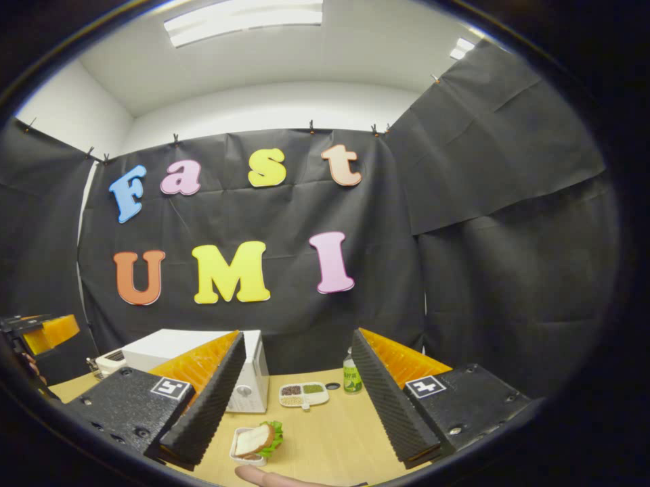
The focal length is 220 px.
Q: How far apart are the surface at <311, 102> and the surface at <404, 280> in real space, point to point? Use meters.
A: Approximately 1.730 m.
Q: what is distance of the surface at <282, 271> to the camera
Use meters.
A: Approximately 0.910 m.
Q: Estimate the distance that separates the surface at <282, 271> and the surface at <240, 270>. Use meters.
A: Approximately 0.183 m.
